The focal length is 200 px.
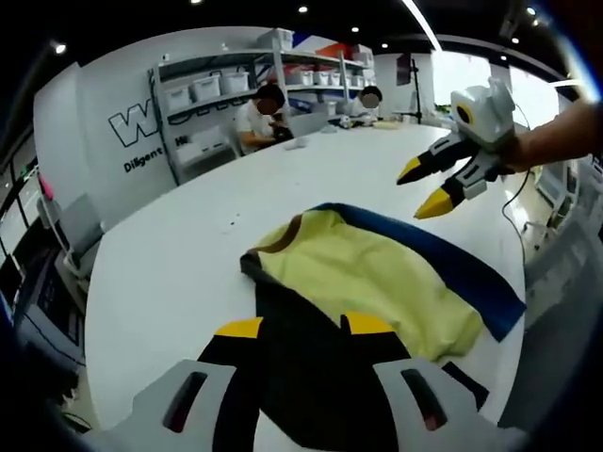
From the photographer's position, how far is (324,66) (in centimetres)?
301.4

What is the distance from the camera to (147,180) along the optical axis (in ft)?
5.957

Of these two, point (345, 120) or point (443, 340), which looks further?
point (345, 120)

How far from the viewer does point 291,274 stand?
290mm

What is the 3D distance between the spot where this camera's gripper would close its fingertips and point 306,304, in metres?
0.093

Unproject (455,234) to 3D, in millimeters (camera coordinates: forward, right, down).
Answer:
(303, 286, 16)

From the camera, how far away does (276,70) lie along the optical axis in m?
1.931

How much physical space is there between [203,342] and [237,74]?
2429 millimetres

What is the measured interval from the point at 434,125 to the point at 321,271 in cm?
335.2

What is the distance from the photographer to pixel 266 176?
2.222 feet

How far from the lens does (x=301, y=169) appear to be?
68.8 cm

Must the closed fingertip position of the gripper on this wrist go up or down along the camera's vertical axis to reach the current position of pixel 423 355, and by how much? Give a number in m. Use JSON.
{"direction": "down", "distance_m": 0.079}

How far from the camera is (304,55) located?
6.969 feet

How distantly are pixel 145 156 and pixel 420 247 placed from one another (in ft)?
8.770

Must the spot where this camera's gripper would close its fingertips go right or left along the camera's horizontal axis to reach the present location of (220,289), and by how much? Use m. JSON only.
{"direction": "left", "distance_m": 0.132}

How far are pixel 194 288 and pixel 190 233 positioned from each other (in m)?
0.200

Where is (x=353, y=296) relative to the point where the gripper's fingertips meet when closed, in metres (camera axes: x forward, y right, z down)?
(0.111, 0.063, 0.038)

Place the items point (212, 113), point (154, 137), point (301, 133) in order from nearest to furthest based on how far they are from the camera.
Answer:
point (301, 133) → point (154, 137) → point (212, 113)

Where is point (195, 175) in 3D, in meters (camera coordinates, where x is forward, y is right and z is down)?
(2.160, -1.359, -0.619)

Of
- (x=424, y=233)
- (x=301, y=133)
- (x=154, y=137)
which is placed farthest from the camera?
(x=154, y=137)

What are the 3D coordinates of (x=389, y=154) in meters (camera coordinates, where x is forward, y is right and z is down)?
(0.722, 0.340, -0.285)

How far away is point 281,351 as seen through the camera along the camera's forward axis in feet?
0.610

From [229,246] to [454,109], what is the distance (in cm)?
43.5

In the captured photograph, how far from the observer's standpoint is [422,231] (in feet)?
0.901

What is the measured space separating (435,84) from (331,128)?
4812mm

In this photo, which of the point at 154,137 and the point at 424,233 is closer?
the point at 424,233

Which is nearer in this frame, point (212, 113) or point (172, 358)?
point (172, 358)
